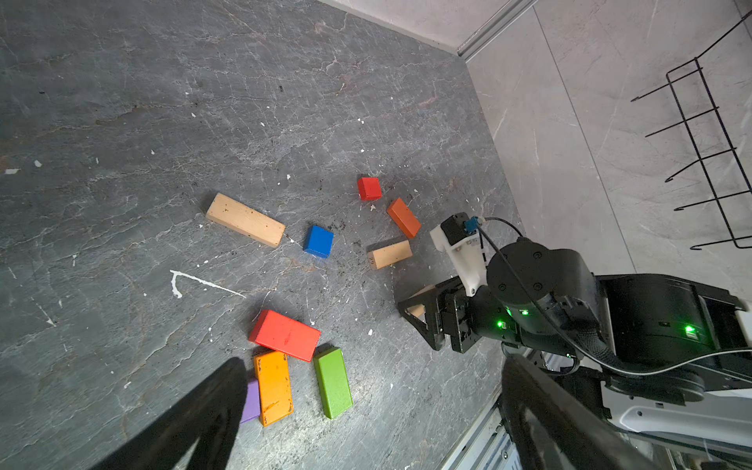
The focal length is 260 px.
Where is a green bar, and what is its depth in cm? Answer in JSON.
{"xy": [330, 361], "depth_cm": 29.6}
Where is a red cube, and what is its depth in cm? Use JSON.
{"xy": [369, 188], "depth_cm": 39.4}
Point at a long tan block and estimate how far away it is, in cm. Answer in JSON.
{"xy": [228, 212], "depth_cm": 27.2}
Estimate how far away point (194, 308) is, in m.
0.246
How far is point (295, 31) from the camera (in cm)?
40.3
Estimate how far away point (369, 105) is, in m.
0.463
